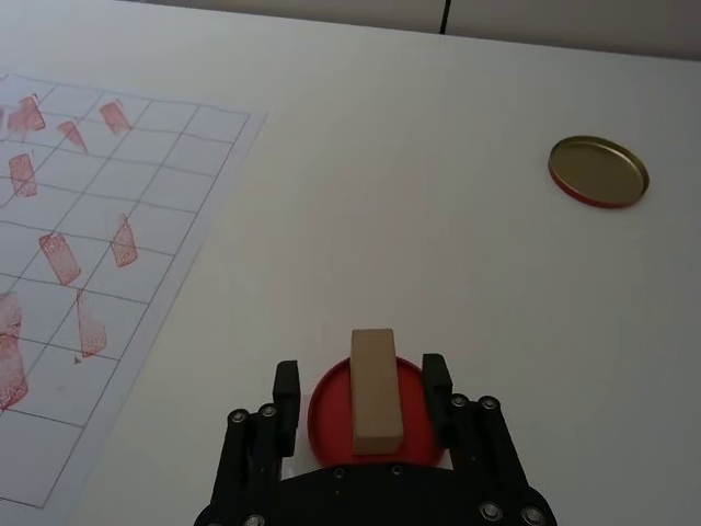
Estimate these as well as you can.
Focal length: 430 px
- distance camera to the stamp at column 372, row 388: 17.4 cm
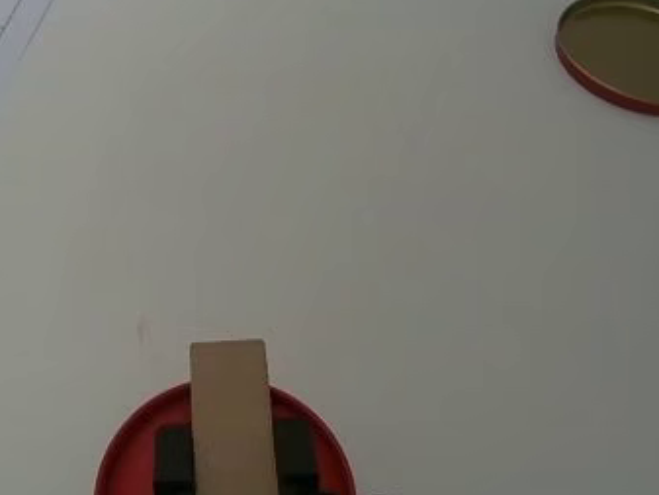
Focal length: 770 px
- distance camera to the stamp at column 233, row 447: 16.1 cm
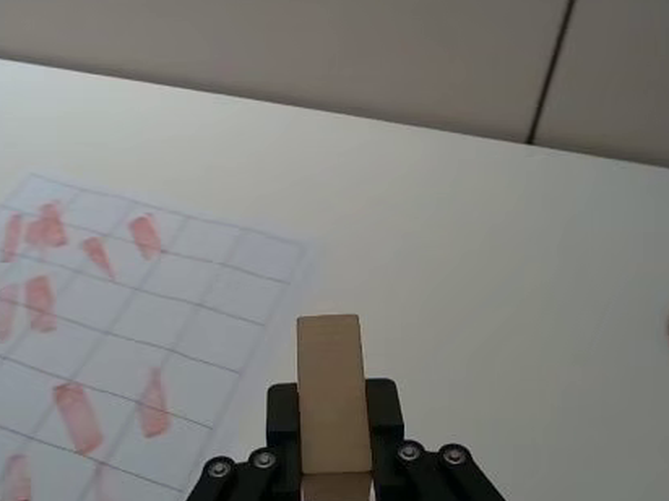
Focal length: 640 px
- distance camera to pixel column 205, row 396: 31.1 cm
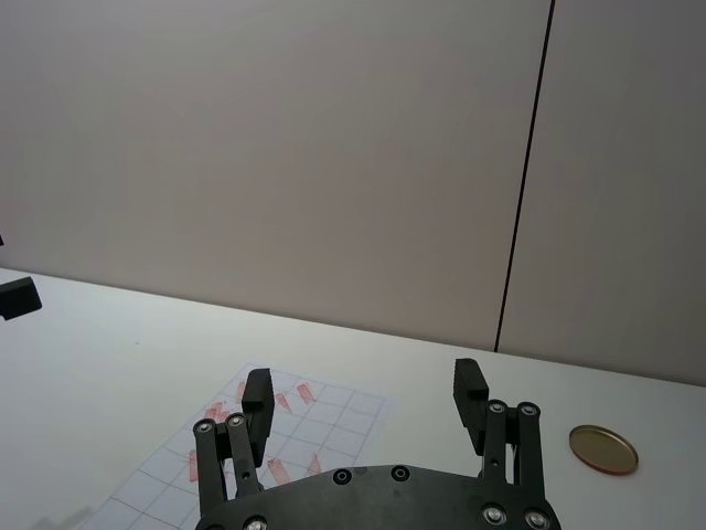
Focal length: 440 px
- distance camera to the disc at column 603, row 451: 45.0 cm
